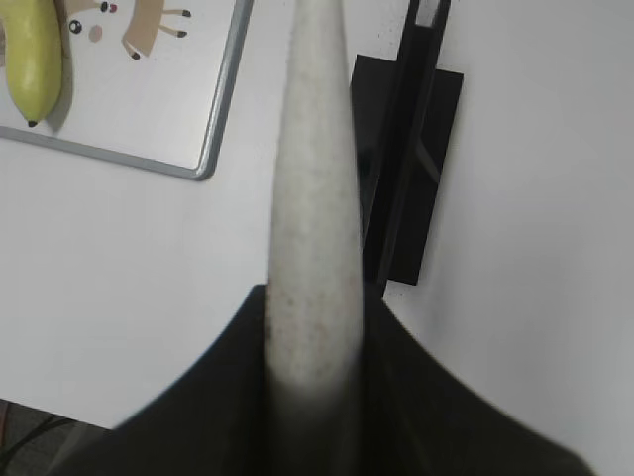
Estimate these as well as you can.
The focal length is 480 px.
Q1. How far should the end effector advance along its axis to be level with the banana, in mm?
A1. 275

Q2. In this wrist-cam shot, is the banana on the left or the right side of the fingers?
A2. left

